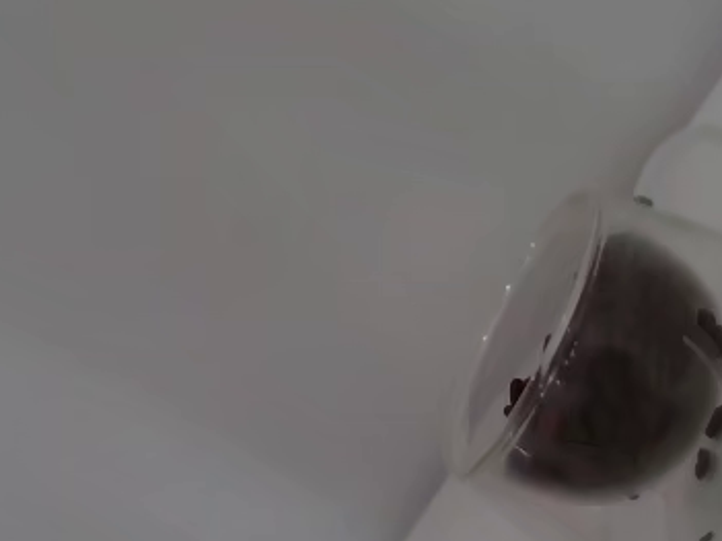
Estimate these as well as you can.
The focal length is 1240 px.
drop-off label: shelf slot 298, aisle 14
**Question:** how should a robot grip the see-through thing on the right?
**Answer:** grip it gently around the sides and move it slowly so it doesn't crack or spill.

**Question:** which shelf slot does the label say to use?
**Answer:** the label says shelf slot 298.

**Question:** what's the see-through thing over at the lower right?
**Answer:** it's a clear, rounded cup or glass with something dark in it.

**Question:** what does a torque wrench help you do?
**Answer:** it helps you tighten a bolt to a set amount of turning force.

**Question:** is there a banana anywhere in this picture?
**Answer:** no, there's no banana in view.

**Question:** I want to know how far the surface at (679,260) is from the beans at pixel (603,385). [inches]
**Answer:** approx. 1.6 in

